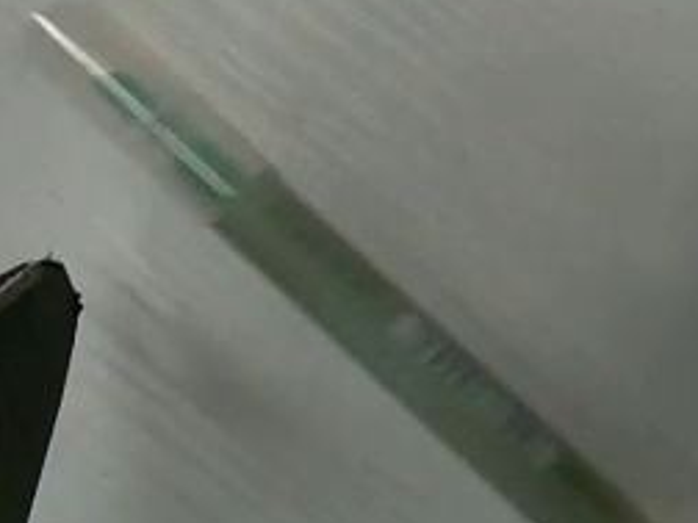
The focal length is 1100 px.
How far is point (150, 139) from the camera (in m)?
0.158
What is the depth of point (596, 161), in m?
0.149
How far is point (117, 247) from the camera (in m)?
0.162
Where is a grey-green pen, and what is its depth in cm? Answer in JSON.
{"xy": [225, 181], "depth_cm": 15.8}
